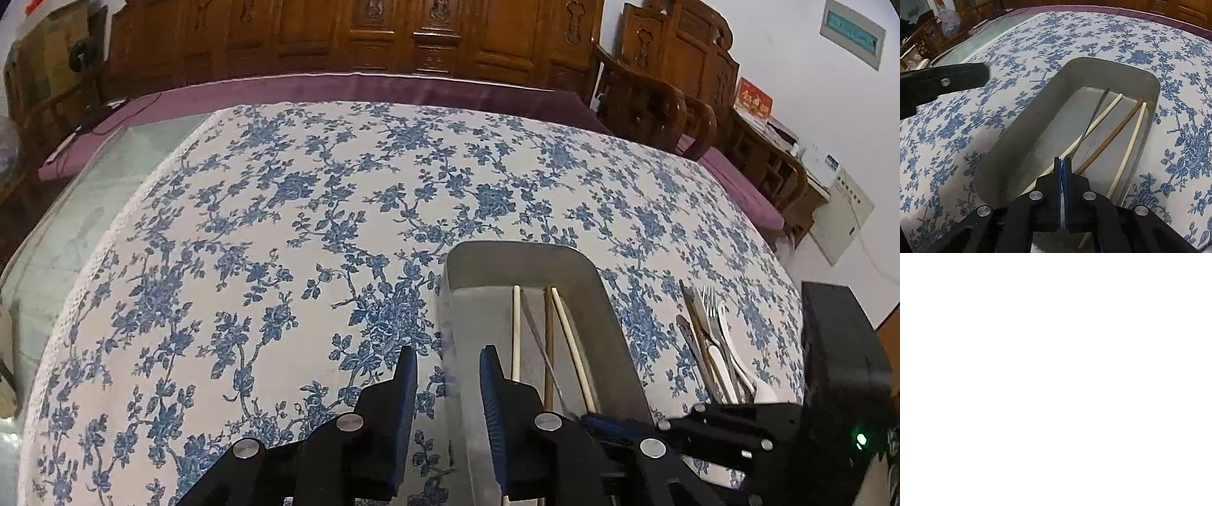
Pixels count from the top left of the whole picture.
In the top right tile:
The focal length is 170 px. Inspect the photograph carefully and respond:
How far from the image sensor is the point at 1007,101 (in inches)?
10.63

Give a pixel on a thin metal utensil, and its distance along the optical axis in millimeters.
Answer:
[1091,121], 209 millimeters

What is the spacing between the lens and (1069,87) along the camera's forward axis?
0.233 metres

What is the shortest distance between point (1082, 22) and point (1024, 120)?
430 mm

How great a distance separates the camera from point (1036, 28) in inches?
18.78

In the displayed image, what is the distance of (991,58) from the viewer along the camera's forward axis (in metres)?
0.399

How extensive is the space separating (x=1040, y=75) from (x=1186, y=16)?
3.567 ft

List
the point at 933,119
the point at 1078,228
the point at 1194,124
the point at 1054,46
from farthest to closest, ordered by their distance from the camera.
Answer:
the point at 1054,46 → the point at 933,119 → the point at 1194,124 → the point at 1078,228

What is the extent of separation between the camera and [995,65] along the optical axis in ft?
1.201

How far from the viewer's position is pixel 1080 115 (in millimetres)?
217

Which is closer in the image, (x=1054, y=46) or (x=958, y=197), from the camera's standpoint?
(x=958, y=197)

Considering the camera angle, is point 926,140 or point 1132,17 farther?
point 1132,17

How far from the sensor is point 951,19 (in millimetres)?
1204

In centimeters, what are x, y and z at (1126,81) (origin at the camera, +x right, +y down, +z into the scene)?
(9.4, -5.9, 20.0)

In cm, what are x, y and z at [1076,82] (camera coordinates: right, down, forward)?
(3.0, -6.4, 23.7)

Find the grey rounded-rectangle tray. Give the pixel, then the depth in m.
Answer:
(1116, 70), 0.198 m

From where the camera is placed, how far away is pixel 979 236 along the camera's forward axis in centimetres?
5.2

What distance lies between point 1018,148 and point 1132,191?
0.131 m

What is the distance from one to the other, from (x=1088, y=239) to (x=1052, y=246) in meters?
0.035
